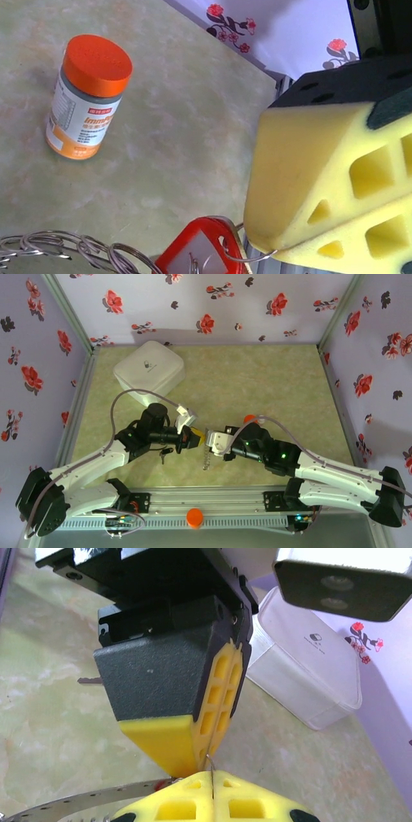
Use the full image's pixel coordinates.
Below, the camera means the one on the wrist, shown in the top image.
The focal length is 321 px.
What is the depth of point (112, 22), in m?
0.478
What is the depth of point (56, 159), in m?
0.304
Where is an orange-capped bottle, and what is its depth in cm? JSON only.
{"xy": [86, 99], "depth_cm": 24.9}
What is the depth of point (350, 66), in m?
0.096
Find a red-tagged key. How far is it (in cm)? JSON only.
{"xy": [200, 252], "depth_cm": 9.3}
